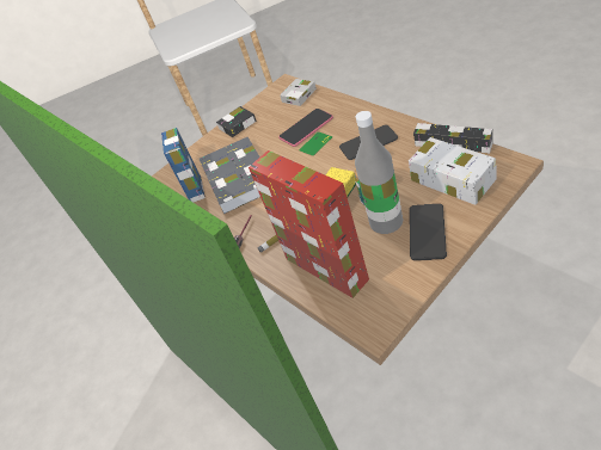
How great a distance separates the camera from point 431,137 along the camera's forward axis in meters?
1.34

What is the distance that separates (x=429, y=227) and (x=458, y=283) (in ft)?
2.31

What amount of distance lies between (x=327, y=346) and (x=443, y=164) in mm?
804

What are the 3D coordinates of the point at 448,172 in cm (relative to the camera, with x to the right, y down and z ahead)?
(32.6, -11.6, 125.0)

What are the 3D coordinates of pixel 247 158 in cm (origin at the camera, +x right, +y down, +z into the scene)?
(-14.0, -17.8, 151.2)

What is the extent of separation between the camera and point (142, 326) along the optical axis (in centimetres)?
208.3

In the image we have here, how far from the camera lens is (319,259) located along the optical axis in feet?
3.79

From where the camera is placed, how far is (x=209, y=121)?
9.415 ft

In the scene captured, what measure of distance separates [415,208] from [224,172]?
0.51m

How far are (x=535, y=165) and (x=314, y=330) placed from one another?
91.0 centimetres

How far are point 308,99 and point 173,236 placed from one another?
3.311 ft

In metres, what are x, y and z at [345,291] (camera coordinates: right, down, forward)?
(0.092, 0.134, 1.174)

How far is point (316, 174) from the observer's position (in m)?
1.02

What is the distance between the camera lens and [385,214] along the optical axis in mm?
1219

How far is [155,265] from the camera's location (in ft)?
3.41

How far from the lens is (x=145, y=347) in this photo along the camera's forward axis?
2.02 meters

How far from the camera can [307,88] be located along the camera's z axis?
1678 mm

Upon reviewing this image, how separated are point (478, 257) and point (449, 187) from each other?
723mm
